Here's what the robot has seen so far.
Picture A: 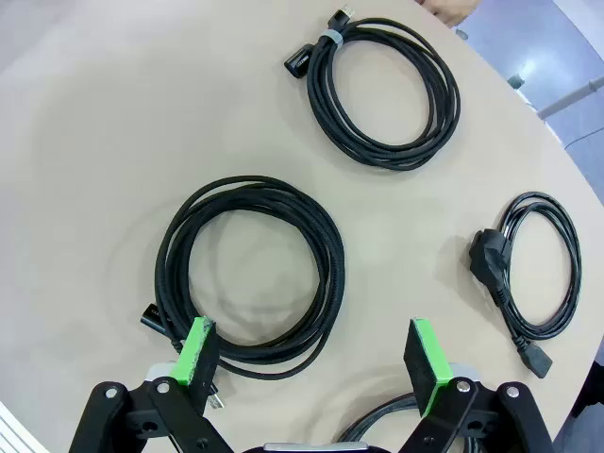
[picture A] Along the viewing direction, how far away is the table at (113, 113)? Approximately 23.9 cm.
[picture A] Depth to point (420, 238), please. Approximately 27.2 cm.
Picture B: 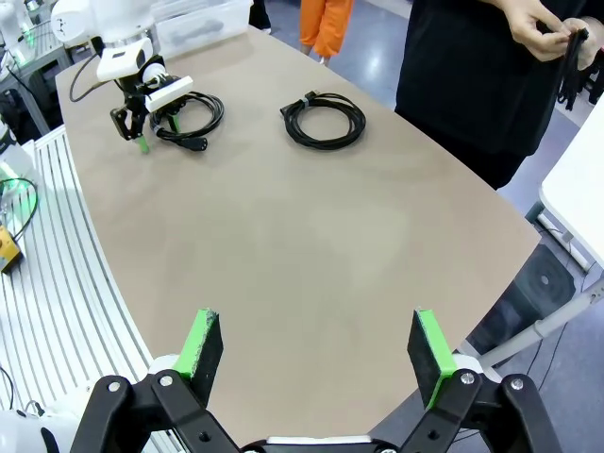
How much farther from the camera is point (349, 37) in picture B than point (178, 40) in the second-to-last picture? 250.3 cm.
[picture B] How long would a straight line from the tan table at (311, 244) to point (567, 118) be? Approximately 327.2 cm.
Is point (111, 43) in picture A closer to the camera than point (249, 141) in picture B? Yes.
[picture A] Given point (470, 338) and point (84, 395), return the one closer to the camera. Point (84, 395).
